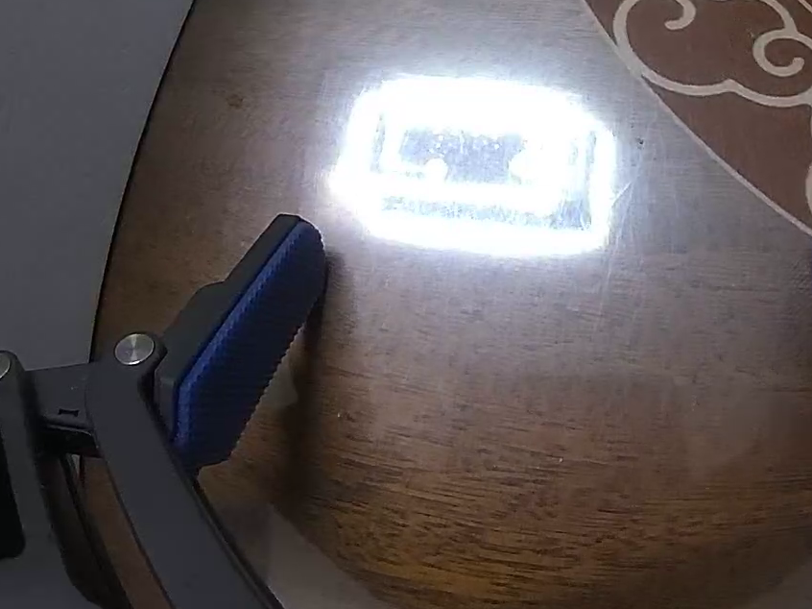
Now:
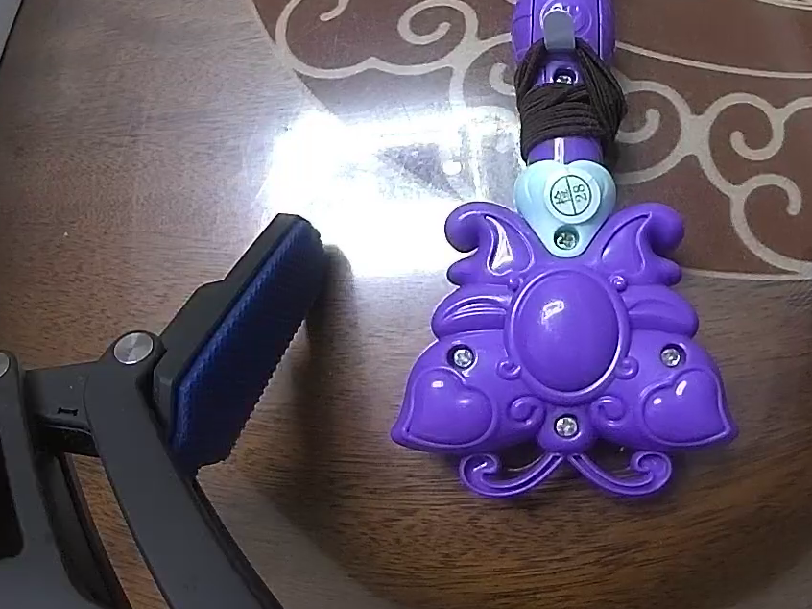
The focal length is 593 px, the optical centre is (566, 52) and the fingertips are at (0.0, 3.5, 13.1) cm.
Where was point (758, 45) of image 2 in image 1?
out of view
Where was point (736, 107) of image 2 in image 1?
out of view
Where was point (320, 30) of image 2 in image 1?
[667, 38]
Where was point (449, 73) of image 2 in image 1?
[808, 111]
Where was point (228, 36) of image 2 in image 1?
[553, 20]
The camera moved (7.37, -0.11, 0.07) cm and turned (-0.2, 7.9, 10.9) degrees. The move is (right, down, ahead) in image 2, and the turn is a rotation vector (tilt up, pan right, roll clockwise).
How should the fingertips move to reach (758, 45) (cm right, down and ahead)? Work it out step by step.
Match in image 1: out of view, so can't triangulate
Depth by eye ≈ 15.4 cm
Right of the camera ≈ 5.2 cm
Down from the camera ≈ -0.2 cm
Offset = (right, down, depth) − fingertips = (5.2, -0.2, 15.4) − (0.0, 3.5, 13.1) = (5.2, -3.7, 2.3) cm
Would closing now pinch that exact spot? no
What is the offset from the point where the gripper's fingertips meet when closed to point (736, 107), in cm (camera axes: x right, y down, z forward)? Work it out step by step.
Match in image 1: out of view, so can't triangulate
Depth by eye ≈ 14.3 cm
Right of the camera = (x − centre x) × depth ÷ focal length = (736 − 566) × 14.3 ÷ 593 = 4.1 cm
Down from the camera = (y − centre y) × depth ÷ focal length = (107 − 52) × 14.3 ÷ 593 = 1.3 cm
Offset = (right, down, depth) − fingertips = (4.1, 1.3, 14.3) − (0.0, 3.5, 13.1) = (4.1, -2.2, 1.2) cm
Would closing now pinch that exact spot? no
